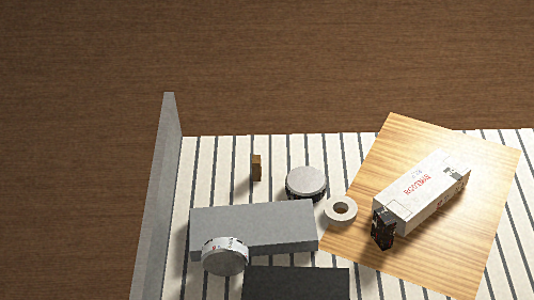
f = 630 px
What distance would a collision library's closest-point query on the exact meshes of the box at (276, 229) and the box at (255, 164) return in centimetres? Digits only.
8.7
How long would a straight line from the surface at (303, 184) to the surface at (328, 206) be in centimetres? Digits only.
6.9
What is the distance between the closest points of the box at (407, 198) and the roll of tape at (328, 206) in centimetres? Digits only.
2.8
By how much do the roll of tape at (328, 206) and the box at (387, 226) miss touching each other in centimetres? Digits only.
4.6
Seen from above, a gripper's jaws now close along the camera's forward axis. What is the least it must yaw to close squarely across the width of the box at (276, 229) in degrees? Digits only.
4
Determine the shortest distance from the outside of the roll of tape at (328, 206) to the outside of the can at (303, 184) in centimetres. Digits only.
1.8
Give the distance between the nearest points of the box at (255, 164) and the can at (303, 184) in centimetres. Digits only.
5.5
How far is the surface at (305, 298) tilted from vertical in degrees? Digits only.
90
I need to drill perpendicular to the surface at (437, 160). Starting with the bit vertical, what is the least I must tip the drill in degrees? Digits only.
0
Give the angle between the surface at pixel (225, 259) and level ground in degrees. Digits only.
90
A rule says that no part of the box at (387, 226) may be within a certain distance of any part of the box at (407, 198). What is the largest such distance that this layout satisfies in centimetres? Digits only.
2.2
